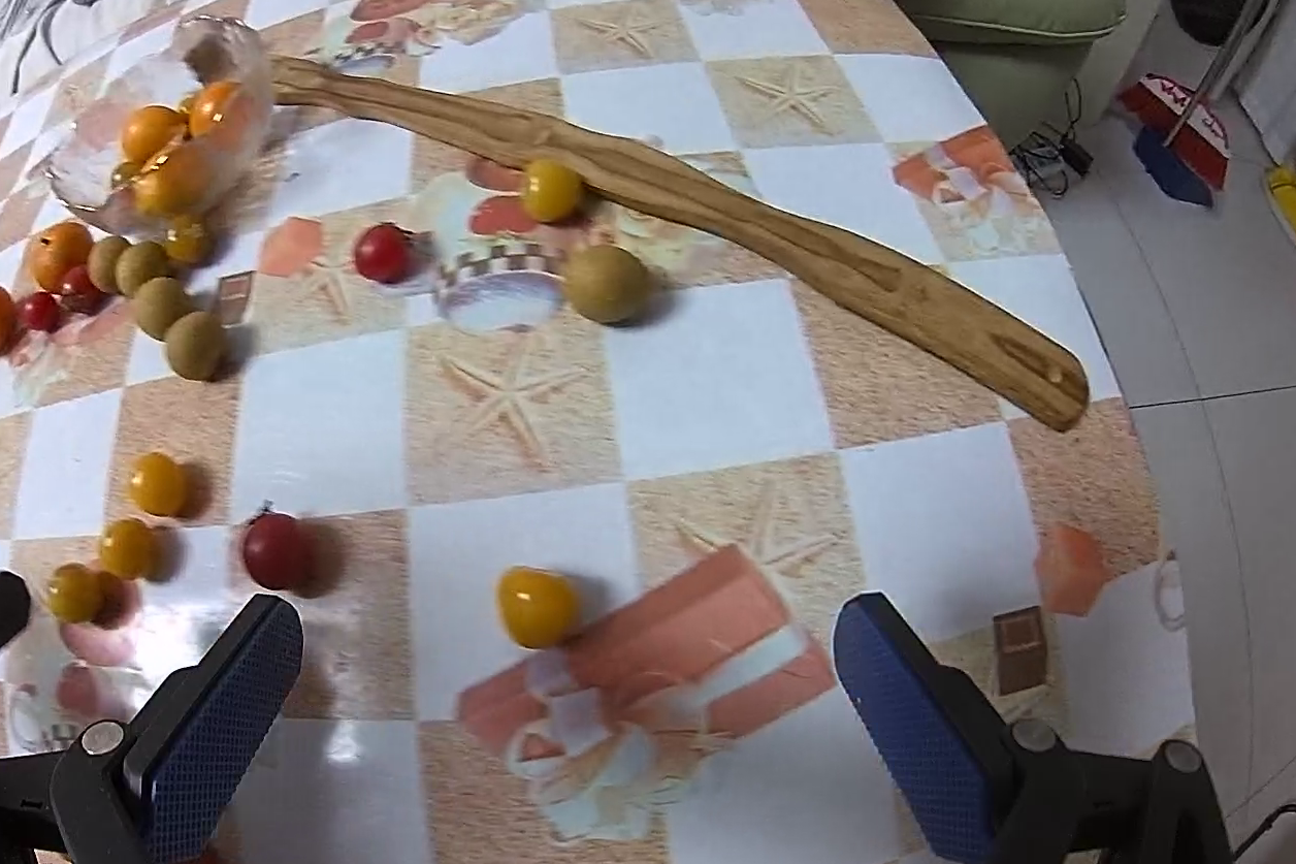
Input: With respect to the image's vertical axis, is the red cherry tomato at pixel (383, 253) displaced down or up from the small yellow fruit at pixel (538, 602)?
A. up
B. down
Output: A. up
Input: Is the small yellow fruit at pixel (538, 602) narrow enough for the fingers, given they open to 1 cm?
A. No
B. Yes
Output: A. No
